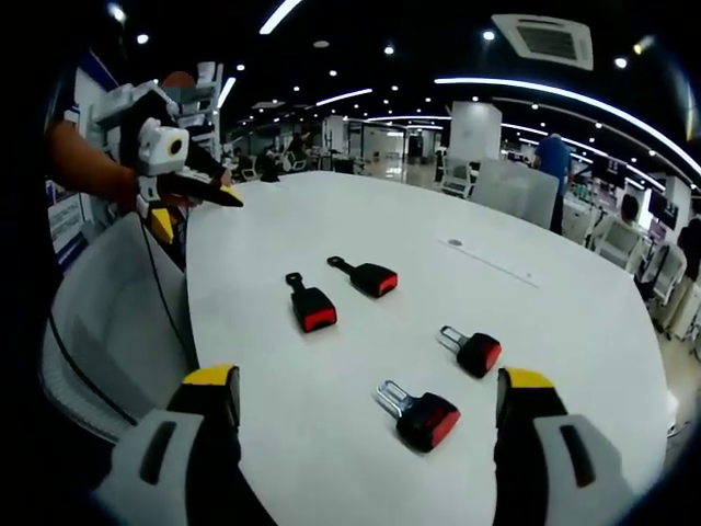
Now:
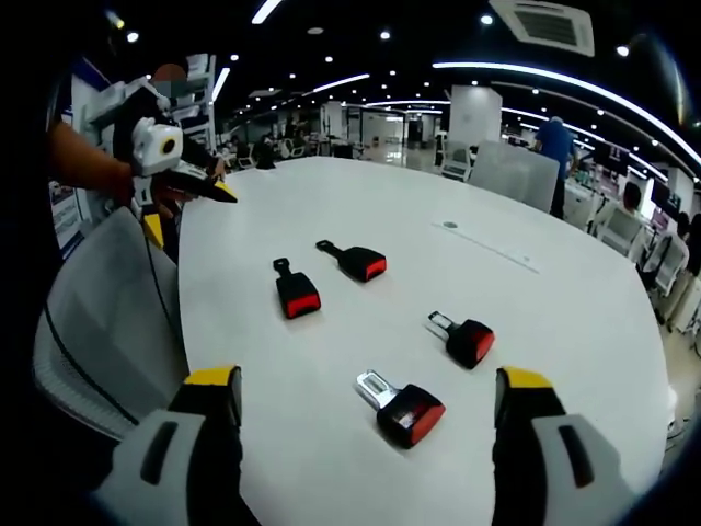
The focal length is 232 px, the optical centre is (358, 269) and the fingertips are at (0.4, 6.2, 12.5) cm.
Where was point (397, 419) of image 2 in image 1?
[416, 425]
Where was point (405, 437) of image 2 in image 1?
[425, 441]
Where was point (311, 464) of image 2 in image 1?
[333, 469]
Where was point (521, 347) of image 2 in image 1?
[525, 358]
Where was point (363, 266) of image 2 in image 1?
[375, 283]
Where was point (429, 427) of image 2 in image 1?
[447, 432]
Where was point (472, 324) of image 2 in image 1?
[481, 337]
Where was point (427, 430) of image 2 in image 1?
[445, 434]
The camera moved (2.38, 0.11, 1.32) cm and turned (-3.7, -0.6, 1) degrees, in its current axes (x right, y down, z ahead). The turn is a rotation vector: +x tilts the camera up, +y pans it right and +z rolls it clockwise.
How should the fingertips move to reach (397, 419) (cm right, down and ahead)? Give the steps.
Match in image 1: (416, 425)
Lens distortion: too large to triangulate
Depth by eye ≈ 16.1 cm
Right of the camera ≈ 3.2 cm
Down from the camera ≈ 12.3 cm
Offset = (right, down, depth) - fingertips = (3.2, 12.3, 16.1) - (0.4, 6.2, 12.5) = (2.8, 6.1, 3.6) cm
Between the fingers? no
